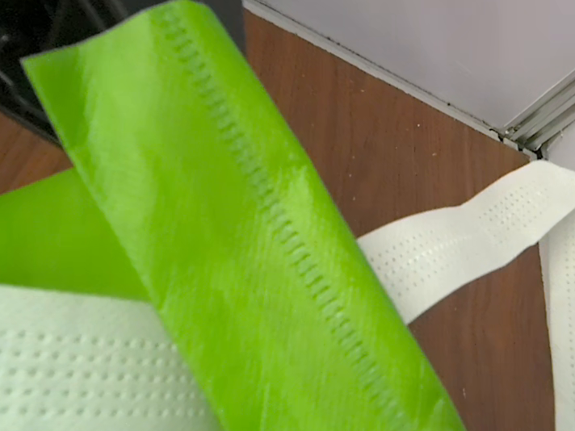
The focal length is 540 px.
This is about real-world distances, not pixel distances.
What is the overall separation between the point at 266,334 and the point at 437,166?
0.462 meters

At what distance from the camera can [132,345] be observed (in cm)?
10.0

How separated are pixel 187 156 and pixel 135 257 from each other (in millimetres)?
17

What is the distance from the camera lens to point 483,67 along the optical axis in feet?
1.750

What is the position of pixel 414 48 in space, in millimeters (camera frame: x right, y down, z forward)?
(131, -157, 525)

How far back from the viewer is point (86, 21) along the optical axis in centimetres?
11.1

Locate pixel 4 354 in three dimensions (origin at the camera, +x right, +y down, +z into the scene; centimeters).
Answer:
(-4.3, 2.0, 9.5)

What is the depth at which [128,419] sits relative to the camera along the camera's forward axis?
0.099m

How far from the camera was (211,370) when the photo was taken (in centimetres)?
9.0

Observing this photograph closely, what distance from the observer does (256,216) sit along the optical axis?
88 millimetres

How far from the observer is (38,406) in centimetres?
9.5

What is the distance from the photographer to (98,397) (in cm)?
9.8

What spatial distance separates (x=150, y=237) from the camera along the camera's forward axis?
9.2cm

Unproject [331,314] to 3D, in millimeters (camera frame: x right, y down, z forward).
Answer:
(8, 14, 84)

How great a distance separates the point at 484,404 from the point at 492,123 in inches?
12.24
